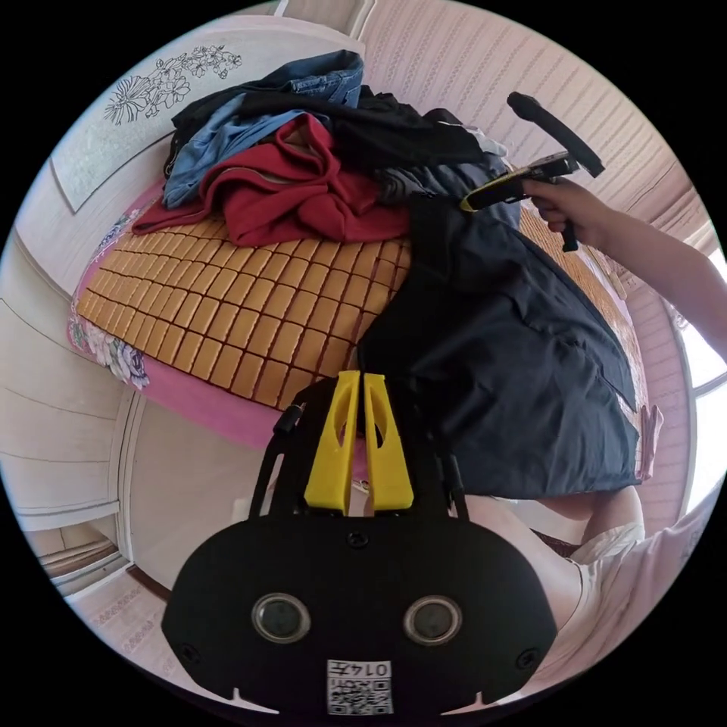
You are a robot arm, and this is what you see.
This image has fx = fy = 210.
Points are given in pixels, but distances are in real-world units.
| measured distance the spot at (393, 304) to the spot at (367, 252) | 0.09 m |
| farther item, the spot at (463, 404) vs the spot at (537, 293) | the spot at (537, 293) |
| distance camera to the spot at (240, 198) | 0.19 m |
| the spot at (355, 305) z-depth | 0.23 m |
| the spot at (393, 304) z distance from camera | 0.23 m |
